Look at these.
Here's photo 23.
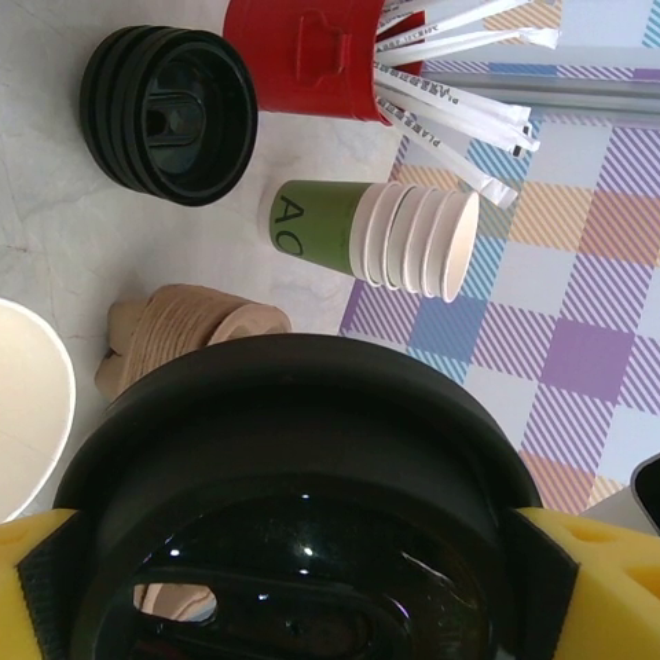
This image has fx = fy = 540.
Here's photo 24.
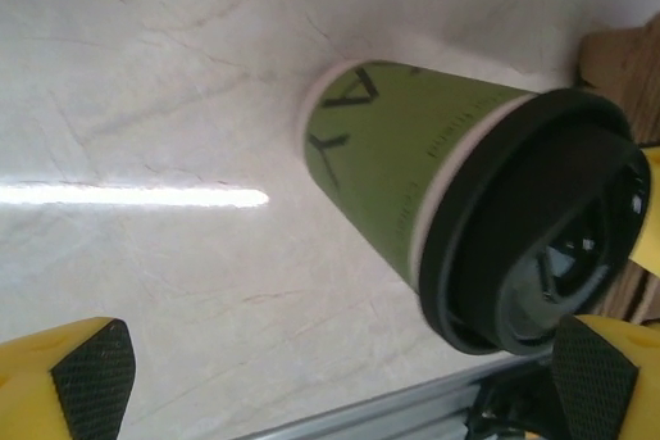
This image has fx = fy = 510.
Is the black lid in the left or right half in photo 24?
right

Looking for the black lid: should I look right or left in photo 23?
left

